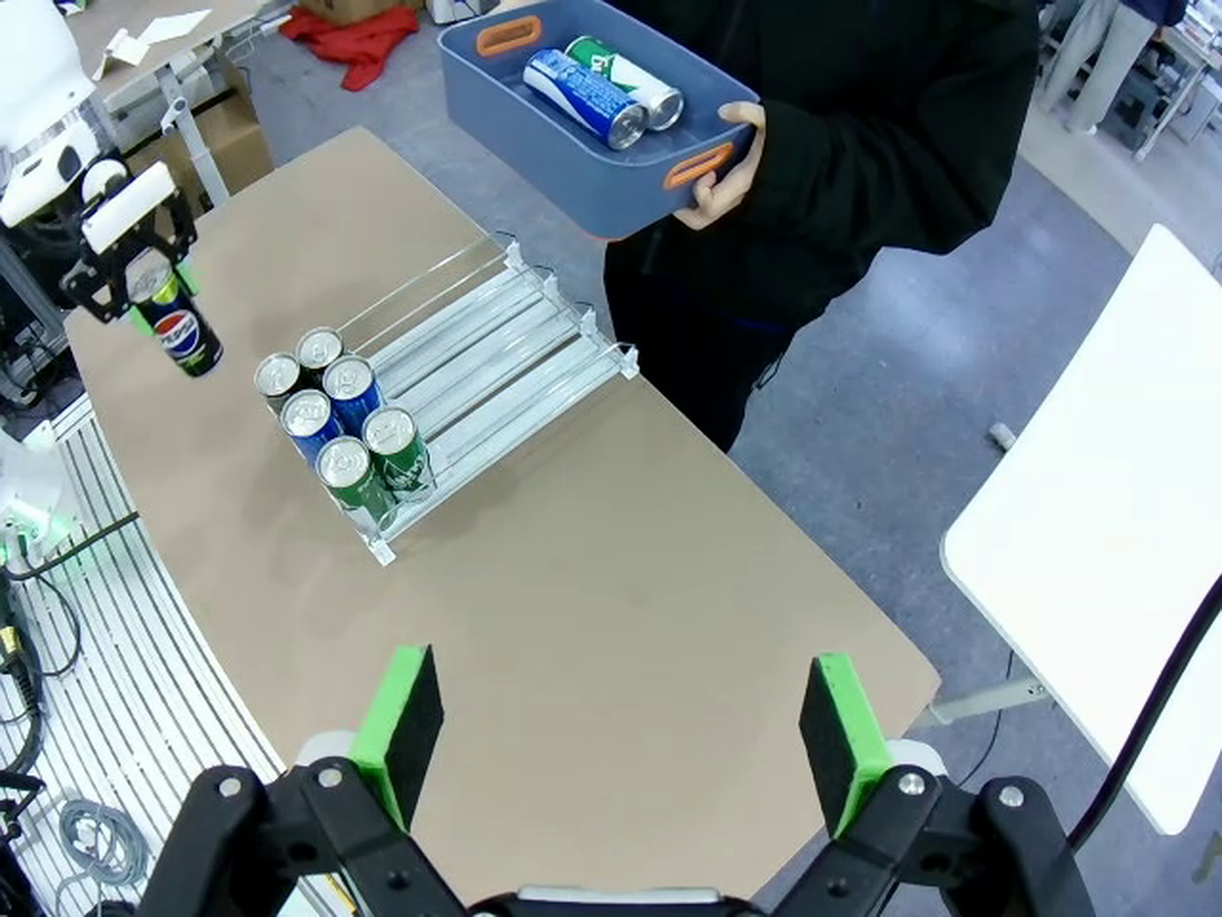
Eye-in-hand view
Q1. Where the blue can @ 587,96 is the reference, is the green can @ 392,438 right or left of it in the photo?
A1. Left

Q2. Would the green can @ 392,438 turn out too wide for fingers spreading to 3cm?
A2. Yes

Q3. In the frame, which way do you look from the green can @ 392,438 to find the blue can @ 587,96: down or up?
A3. Up

